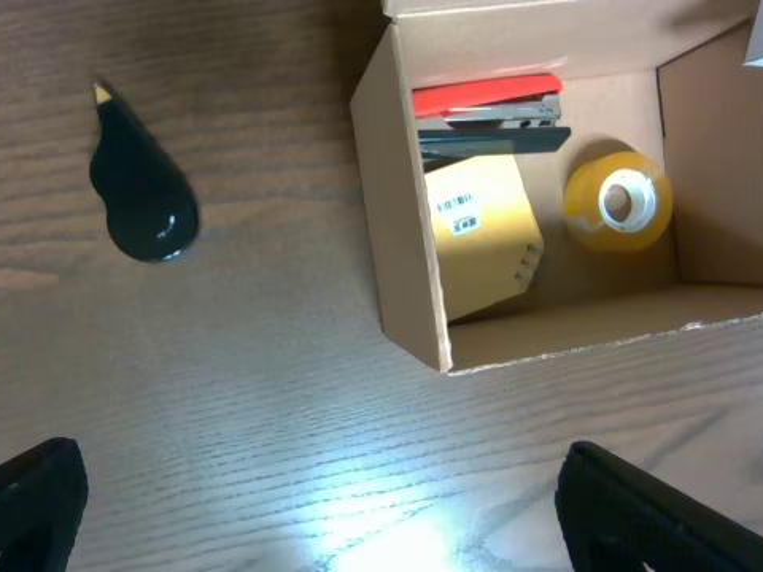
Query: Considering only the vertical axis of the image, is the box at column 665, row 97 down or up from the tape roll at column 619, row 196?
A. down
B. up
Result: B.
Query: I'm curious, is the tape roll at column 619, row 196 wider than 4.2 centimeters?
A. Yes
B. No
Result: A.
